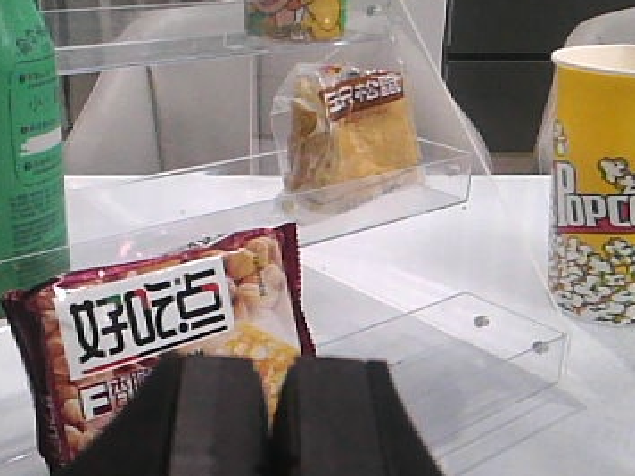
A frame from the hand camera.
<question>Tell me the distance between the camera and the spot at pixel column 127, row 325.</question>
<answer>35.8 cm</answer>
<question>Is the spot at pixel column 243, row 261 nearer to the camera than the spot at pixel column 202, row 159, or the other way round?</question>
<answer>the spot at pixel column 243, row 261</answer>
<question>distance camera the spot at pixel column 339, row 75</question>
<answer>49.3 cm</answer>
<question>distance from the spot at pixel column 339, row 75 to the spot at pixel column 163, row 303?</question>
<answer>19.0 cm</answer>
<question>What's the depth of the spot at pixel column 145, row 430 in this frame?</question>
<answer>9.4 cm</answer>
